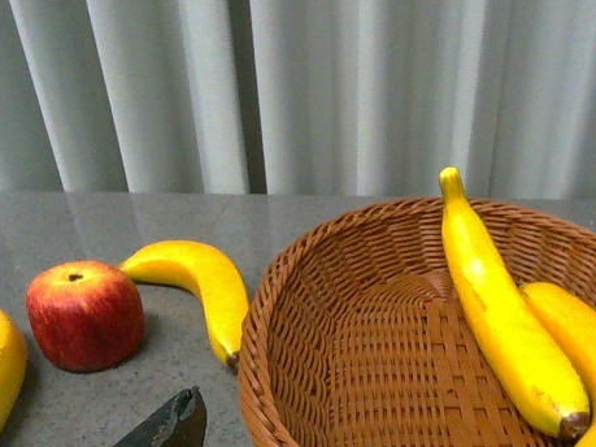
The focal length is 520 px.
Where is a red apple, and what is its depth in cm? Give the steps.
Position in the image: (86, 315)
Opposite edges: (75, 262), (97, 370)
Span in pixels = √((97 − 75)² + (370 − 262)²) = 110 px
True span ≈ 7.4 cm
Depth = focal length × true span ÷ span in pixels = 520 × 7.4 ÷ 110 = 35.0 cm
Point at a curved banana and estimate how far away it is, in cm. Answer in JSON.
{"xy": [195, 267], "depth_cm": 40.7}
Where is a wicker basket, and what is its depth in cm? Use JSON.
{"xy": [383, 422], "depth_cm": 29.5}
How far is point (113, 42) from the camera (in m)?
0.56
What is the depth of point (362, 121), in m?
0.61
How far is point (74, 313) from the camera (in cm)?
32.1
